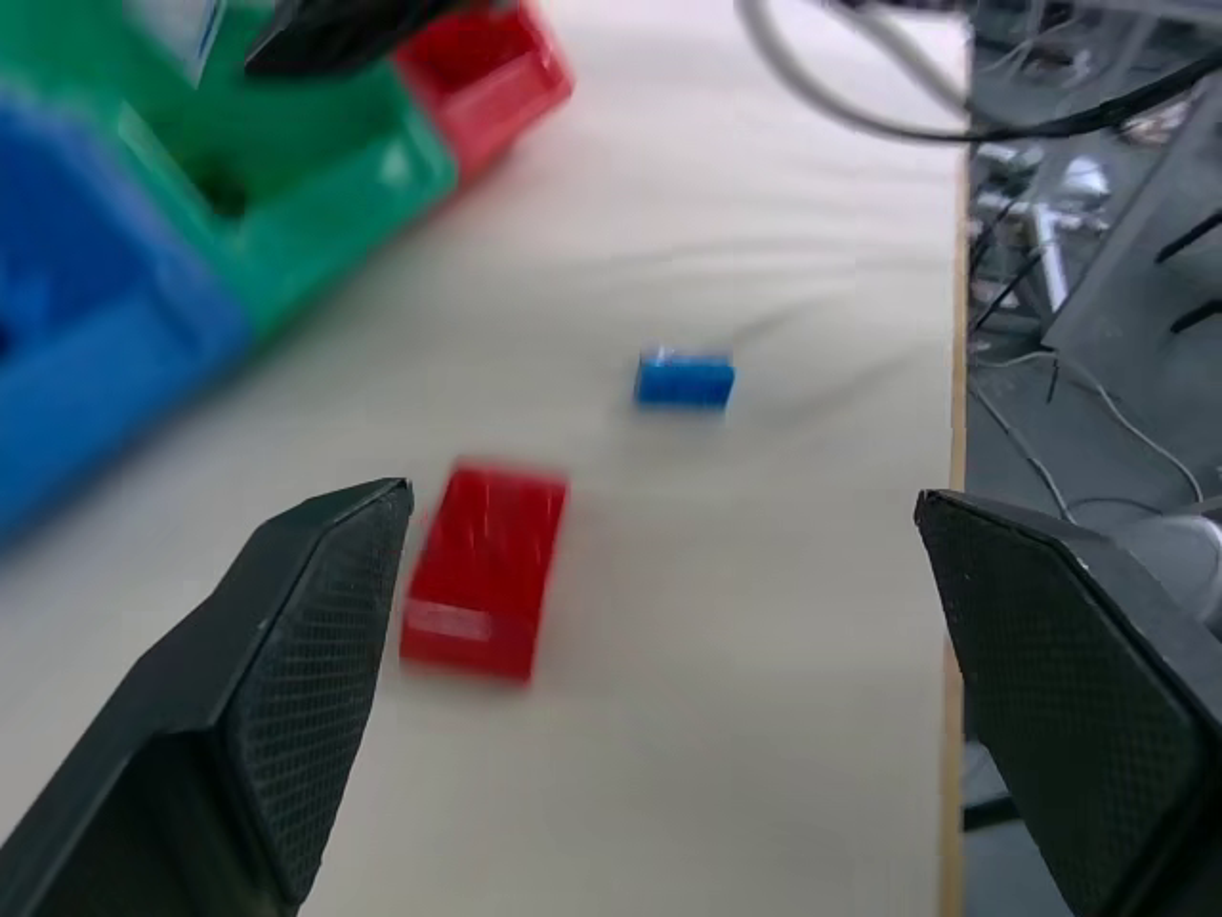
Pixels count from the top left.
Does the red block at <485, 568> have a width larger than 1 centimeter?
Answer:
yep
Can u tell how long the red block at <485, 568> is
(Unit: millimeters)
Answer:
52 millimeters
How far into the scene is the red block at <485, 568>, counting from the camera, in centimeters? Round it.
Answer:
18 centimeters
